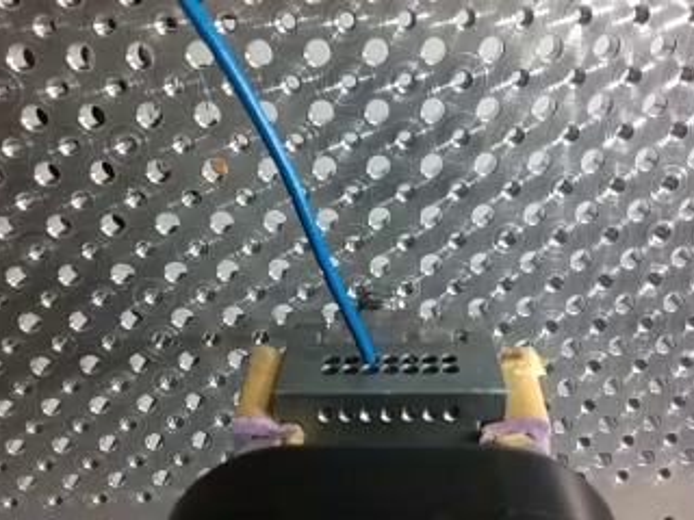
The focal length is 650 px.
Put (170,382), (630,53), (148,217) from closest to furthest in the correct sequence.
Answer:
(630,53) < (148,217) < (170,382)

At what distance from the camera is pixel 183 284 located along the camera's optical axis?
10.25 inches

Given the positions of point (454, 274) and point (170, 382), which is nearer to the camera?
point (454, 274)

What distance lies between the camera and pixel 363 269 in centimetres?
25.7

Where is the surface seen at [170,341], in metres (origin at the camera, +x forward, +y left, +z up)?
(0.271, 0.072, -0.033)

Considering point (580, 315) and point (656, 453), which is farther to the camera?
point (656, 453)

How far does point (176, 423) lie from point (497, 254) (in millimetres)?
156

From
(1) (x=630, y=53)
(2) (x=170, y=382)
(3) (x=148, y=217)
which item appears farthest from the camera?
(2) (x=170, y=382)

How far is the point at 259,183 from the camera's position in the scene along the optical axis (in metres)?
0.244

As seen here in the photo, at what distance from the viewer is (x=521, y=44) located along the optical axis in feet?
0.736

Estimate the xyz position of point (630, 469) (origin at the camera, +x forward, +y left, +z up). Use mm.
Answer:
(294, -131, -97)

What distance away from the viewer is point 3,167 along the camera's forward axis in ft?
0.801

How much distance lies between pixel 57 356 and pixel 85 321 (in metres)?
0.019

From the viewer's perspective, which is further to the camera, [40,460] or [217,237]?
[40,460]

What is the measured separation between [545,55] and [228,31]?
0.356 feet

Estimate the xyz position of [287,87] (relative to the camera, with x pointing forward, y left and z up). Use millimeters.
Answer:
(231, 21, 60)

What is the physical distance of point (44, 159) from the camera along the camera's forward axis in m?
0.242

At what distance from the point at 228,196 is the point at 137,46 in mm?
58

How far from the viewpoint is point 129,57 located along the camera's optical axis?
0.750 ft

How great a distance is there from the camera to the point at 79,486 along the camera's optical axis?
299 mm

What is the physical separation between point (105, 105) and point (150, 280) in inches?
2.65

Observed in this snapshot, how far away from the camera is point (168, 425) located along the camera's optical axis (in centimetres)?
28.6

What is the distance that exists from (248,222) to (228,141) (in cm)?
3.1
